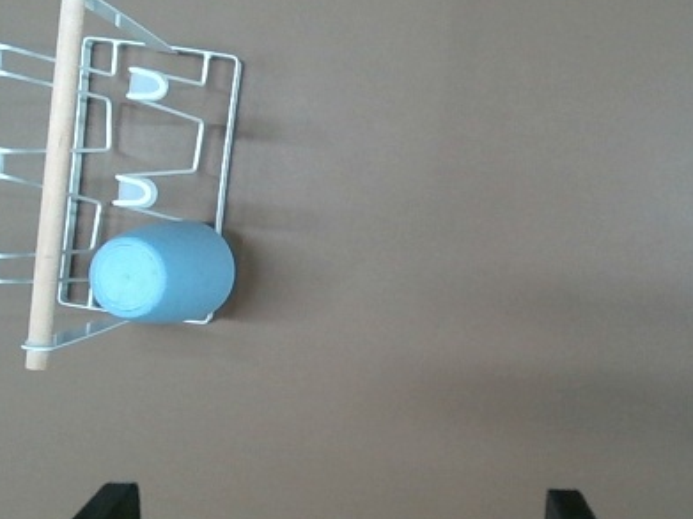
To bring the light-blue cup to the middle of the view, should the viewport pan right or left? Left
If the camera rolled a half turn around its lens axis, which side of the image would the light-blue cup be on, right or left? Right
